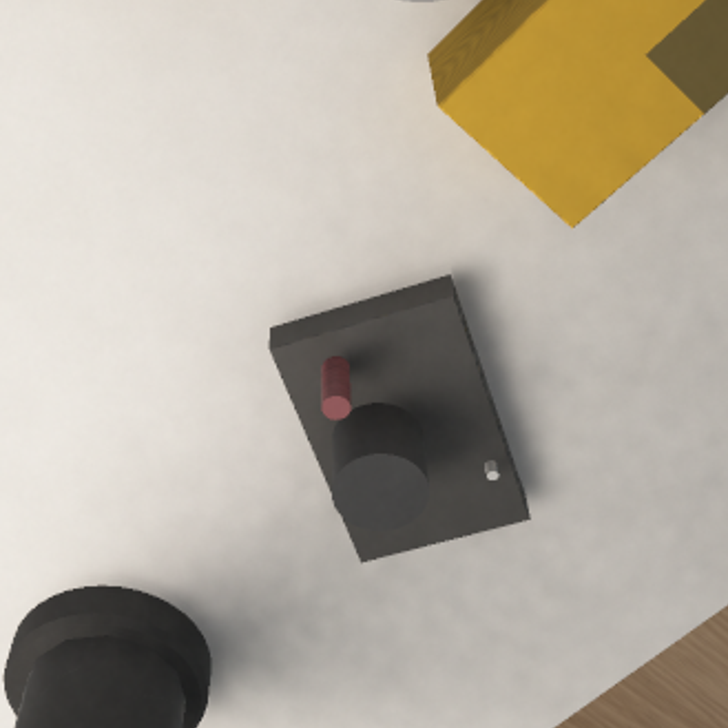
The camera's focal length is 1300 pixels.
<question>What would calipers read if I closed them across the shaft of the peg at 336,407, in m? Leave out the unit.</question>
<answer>0.010</answer>
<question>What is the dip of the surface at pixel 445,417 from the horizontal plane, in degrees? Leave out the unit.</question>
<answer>0</answer>
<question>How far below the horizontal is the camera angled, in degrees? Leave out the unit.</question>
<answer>57</answer>
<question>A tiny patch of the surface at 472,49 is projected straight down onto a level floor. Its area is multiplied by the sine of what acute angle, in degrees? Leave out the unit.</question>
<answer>0</answer>
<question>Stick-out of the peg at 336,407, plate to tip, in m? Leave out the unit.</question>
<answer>0.026</answer>
